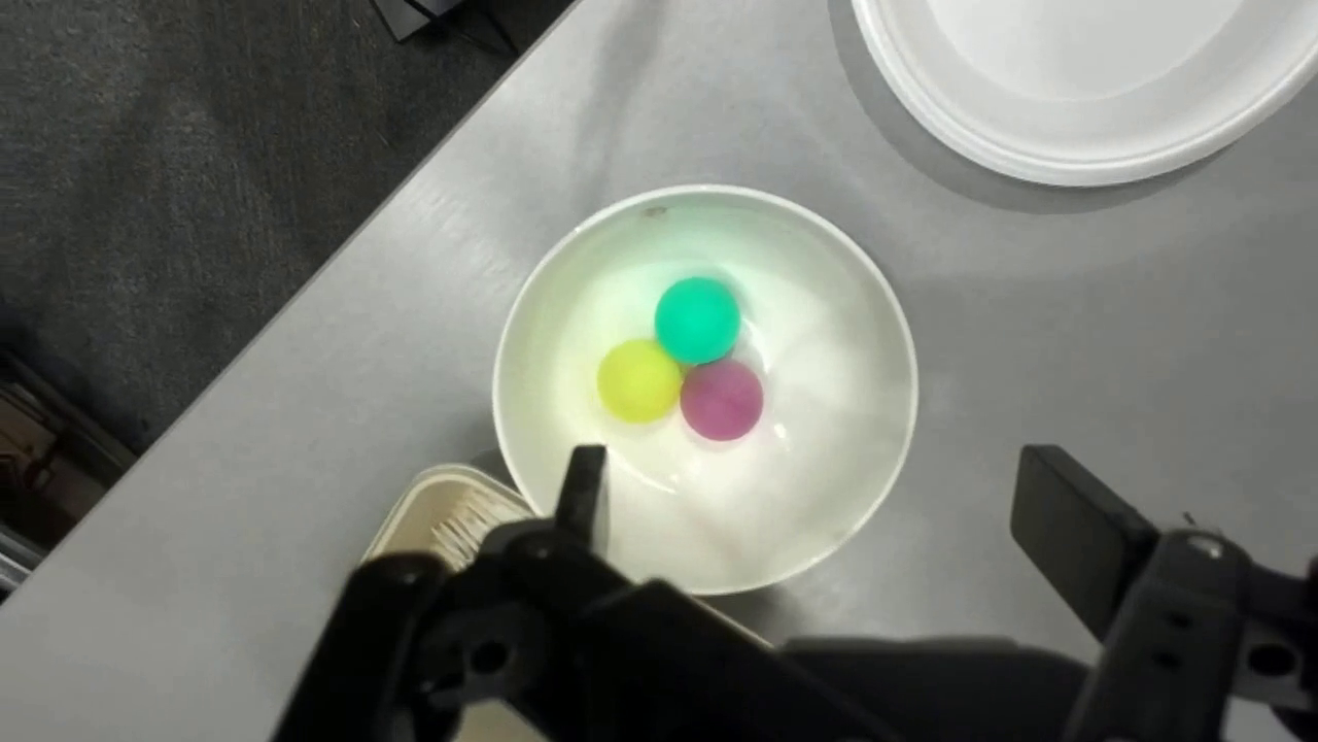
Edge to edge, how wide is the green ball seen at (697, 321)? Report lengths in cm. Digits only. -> 3.9
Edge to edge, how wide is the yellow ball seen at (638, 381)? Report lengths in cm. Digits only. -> 4.0
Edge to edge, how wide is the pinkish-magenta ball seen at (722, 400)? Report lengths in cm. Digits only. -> 3.8
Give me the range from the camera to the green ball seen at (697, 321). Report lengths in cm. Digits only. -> 32.9
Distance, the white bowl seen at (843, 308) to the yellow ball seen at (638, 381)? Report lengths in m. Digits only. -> 0.098
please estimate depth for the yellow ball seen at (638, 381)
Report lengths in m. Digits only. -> 0.349
